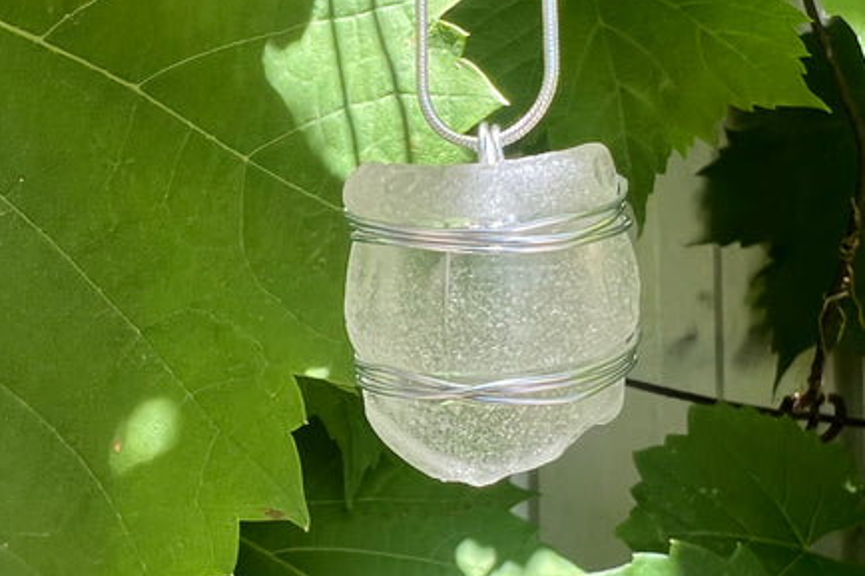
The wire coil around glass at 503,232: how long?
Answer: 1 inch
distance from camera to the wire coil around glass at 503,232?
1: 4 inches
2: 9 inches
3: 19 inches
Answer: 2
Could you tell me whether the sea glass pendant would fit into a gap 2.4 inches wide?
1: Yes
2: No
Answer: 1
